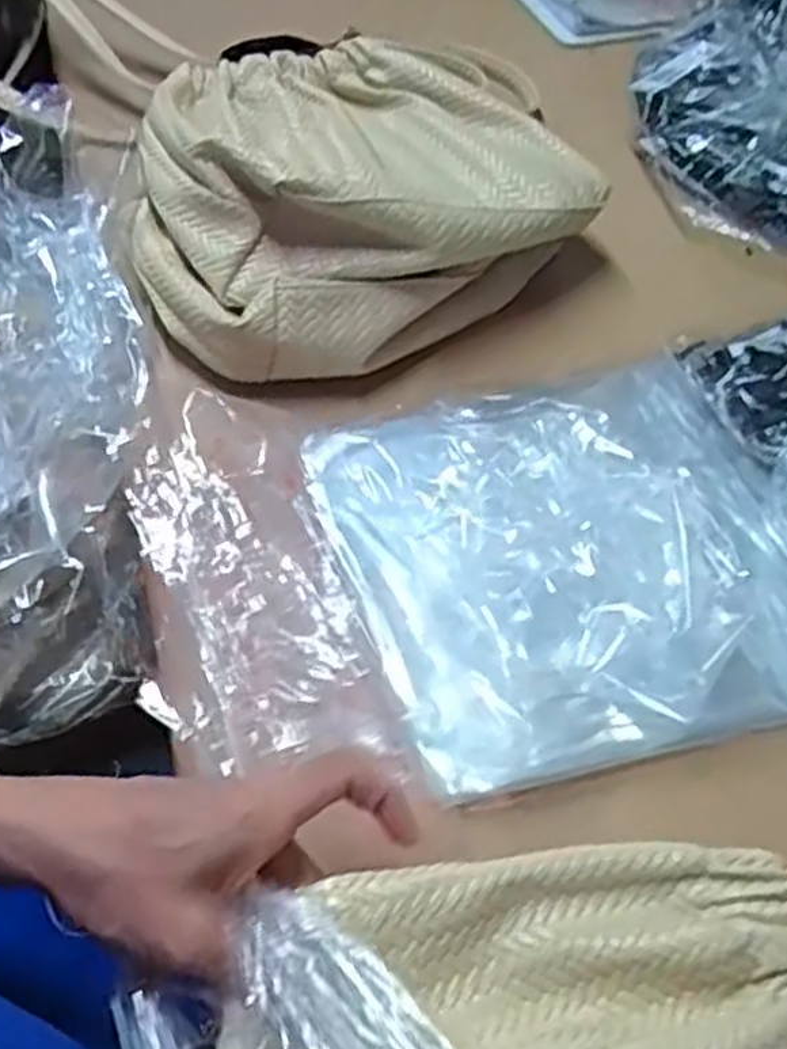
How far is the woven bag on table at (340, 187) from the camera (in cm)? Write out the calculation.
Opposite edges: (131, 208), (602, 208)
Actual size ≈ 31.2 cm
Size in the image = 602 - 131 = 471 px
Focal length ≈ 930 px
Distance from the camera = focal length × actual size / size in the image = 930 × 31.2 / 471 = 61.6 cm
